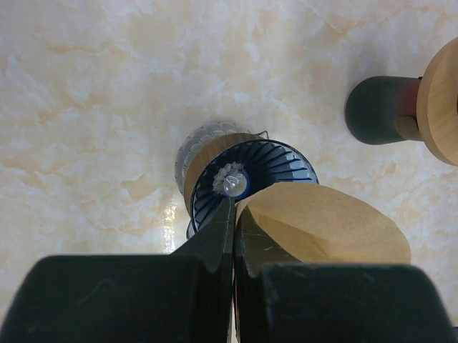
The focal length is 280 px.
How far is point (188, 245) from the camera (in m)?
0.087
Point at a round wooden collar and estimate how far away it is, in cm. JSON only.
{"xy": [438, 92], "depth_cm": 23.0}
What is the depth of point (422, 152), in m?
0.410
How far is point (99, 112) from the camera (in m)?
0.310
